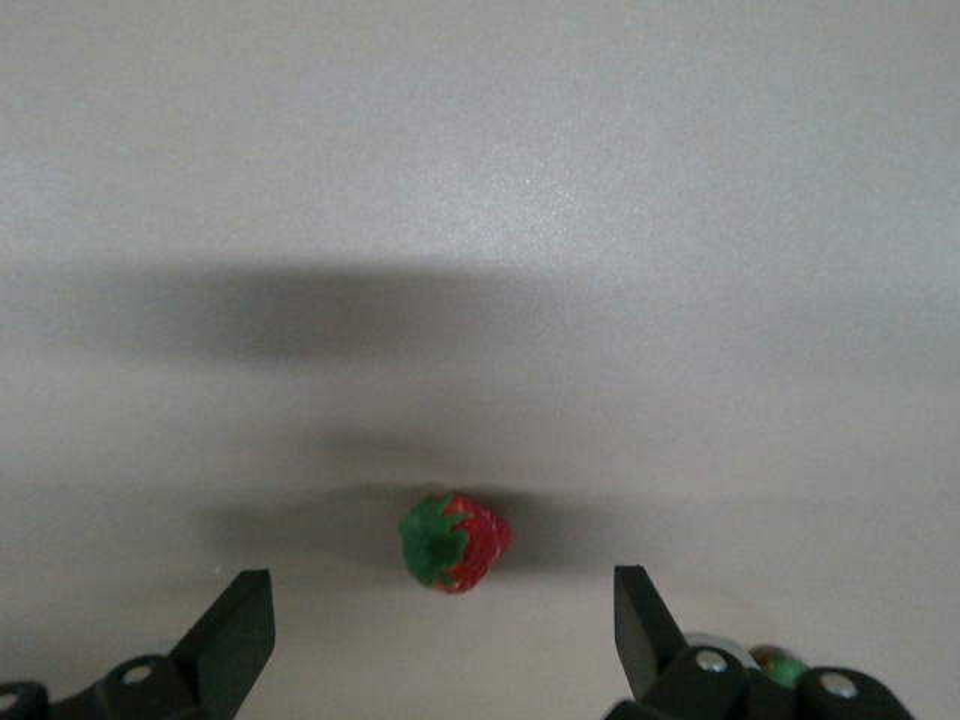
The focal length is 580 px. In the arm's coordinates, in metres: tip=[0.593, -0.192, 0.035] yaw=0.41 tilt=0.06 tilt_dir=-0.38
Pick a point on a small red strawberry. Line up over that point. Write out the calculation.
Small red strawberry: pixel (452, 536)
Spot straight below the gripper: (446, 536)
Error right in the picture ≈ 0.002 m
Error up in the picture ≈ 0.000 m
Picture right, in the arm's axes = (cos(yaw), sin(yaw)) = (cos(0.41), sin(0.41)) = (0.917, 0.399)
Picture up, in the arm's axes = (-sin(yaw), cos(yaw)) = (-0.399, 0.917)
Move = error right × picture right + error up × picture up = 0.002 × (0.917, 0.399) + 0.000 × (-0.399, 0.917) = (0.002, 0.001) m
New position = tip + move = (0.593, -0.192) + (0.002, 0.001) = (0.595, -0.191) m
Length of the move = √(0.002² + 0.001²) = 0.002 m
Lined up already (within 0.02 m)? 0.002 < 0.02, so yes
